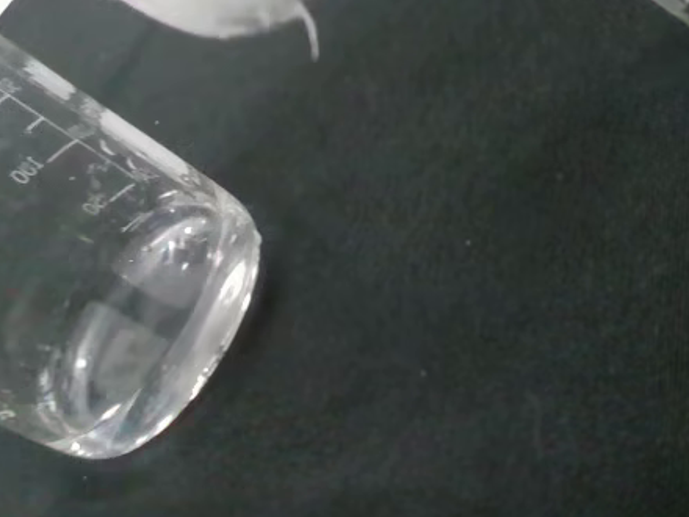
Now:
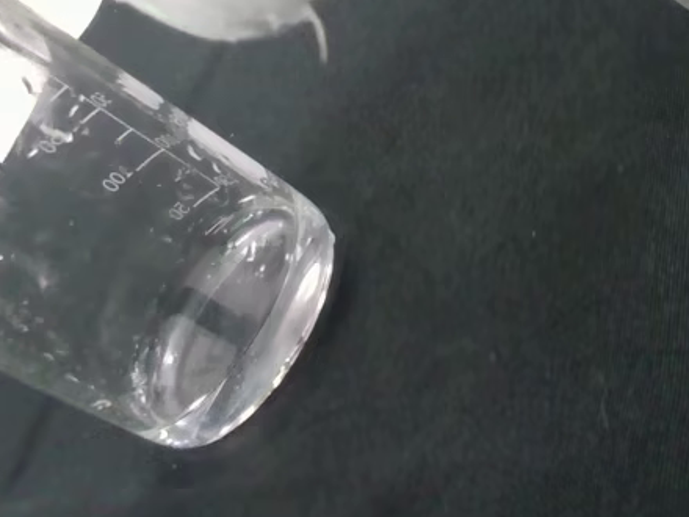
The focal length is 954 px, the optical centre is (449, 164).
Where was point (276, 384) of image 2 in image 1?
[194, 395]
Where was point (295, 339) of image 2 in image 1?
[215, 346]
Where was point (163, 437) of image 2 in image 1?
[74, 448]
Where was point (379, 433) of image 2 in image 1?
[301, 452]
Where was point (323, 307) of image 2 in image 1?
[246, 313]
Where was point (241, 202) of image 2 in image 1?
[161, 198]
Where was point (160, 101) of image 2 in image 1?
[71, 90]
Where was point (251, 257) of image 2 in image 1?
[169, 259]
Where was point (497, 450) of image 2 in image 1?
[424, 476]
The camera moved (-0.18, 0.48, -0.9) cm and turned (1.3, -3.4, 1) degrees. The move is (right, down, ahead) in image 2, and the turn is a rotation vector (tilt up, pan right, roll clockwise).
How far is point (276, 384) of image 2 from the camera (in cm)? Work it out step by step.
Same point in image 1: (194, 395)
Lens distortion: small
With the camera's turn undone = (194, 395) rotated by (-1.3, 3.4, -1) degrees = (257, 419)
Disparity in y = 419 - 384 = 35 px
Pixels from centre = 419 - 164 = 255 px
Depth = (focal length · move down - pixels from centre · move ahead) / disparity = (954 · 0.48 - 255 · (-0.9)) / 35 = (457.92 - (-229.5)) / 35 = 687.42 / 35 = 19.6 cm
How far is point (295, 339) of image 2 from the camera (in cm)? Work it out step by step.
Same point in image 1: (215, 346)
Lens distortion: small
With the camera's turn undone = (215, 346) rotated by (-1.3, 3.4, -1) degrees = (277, 370)
Disparity in y = 370 - 339 = 31 px
Pixels from centre = 370 - 164 = 206 px
Depth = (focal length · move down - pixels from centre · move ahead) / disparity = (954 · 0.48 - 206 · (-0.9)) / 31 = (457.92 - (-185.4)) / 31 = 643.32 / 31 = 20.8 cm
